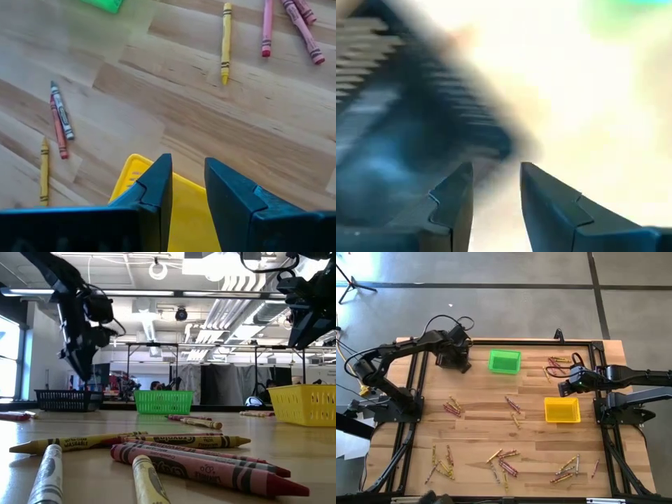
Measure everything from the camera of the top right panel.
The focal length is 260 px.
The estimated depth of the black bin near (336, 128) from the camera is 15.9 centimeters.
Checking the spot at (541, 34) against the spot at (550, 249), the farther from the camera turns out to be the spot at (541, 34).
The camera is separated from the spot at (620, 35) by 19.8 centimeters.
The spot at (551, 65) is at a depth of 19.0 centimeters.
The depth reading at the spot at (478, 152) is 18.5 centimeters.
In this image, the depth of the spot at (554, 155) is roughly 19.8 centimeters.
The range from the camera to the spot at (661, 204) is 22.0 centimeters.
